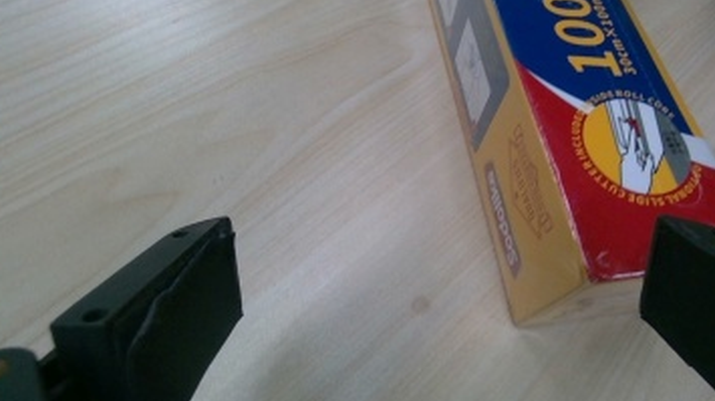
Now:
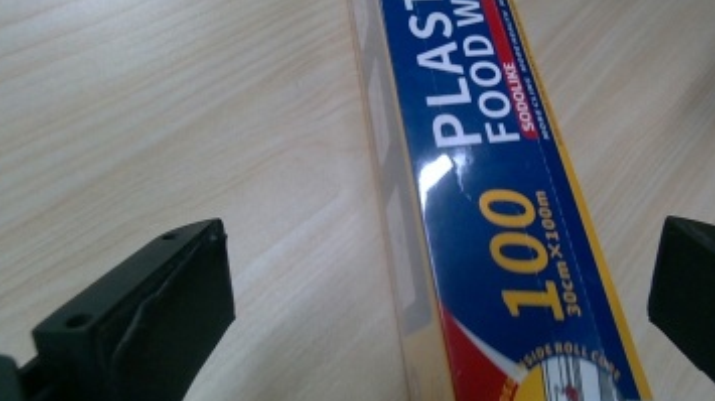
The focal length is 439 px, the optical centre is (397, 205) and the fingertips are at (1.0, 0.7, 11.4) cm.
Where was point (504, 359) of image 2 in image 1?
[574, 98]
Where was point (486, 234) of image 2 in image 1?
[550, 21]
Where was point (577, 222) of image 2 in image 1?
[627, 16]
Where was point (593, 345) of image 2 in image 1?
[649, 93]
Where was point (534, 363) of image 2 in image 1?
[599, 102]
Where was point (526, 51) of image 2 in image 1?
out of view
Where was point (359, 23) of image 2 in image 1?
out of view
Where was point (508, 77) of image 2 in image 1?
out of view
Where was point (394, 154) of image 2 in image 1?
out of view
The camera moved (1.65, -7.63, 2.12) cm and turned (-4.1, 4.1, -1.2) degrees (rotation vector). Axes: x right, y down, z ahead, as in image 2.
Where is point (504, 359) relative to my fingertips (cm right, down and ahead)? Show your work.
In image 1: (574, 98)
Lens distortion: small
Without the rotation = (574, 98) rotated by (4.1, -4.1, 1.2) degrees = (544, 71)
Disparity in y = 71 - 359 = -288 px
Pixels from centre = 71 - 205 = -134 px
Depth = (focal length × move down - pixels from centre × move ahead) / disparity = (439 × (-7.63) - (-134) × 2.12) / (-288) = (-3349.57 - (-284.08)) / (-288) = -3065.49 / (-288) = 10.6 cm
Right of the camera = (x - centre x) × depth / focal length = (504 - 397) × 10.6 / 439 = 2.6 cm
Down from the camera = (y - centre y) × depth / focal length = (359 - 205) × 10.6 / 439 = 3.7 cm
From the fingertips = (right, down, depth) - fingertips = (2.6, 3.7, 10.6) - (1.0, 0.7, 11.4) = (1.6, 3.0, -0.8) cm
Is that point where the fingertips would close? no
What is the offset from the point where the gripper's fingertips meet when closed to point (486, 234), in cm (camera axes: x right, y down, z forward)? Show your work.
In image 1: (550, 21)
Lens distortion: small
Without the rotation = (550, 21) rotated by (4.1, -4.1, 1.2) degrees = (524, -9)
Disparity in y = -9 - 234 = -243 px
Pixels from centre = -9 - 205 = -214 px
Depth = (focal length × move down - pixels from centre × move ahead) / disparity = (439 × (-7.63) - (-214) × 2.12) / (-243) = (-3349.57 - (-453.68)) / (-243) = -2895.89 / (-243) = 11.9 cm
Right of the camera = (x - centre x) × depth / focal length = (486 - 397) × 11.9 / 439 = 2.4 cm
Down from the camera = (y - centre y) × depth / focal length = (234 - 205) × 11.9 / 439 = 0.8 cm
From the fingertips = (right, down, depth) - fingertips = (2.4, 0.8, 11.9) - (1.0, 0.7, 11.4) = (1.4, 0.1, 0.5) cm
Is that point where the fingertips would close? maybe
